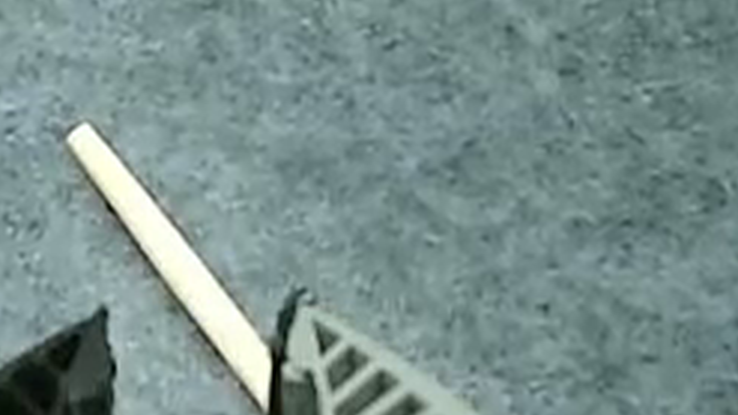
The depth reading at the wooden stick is 18.3 cm.
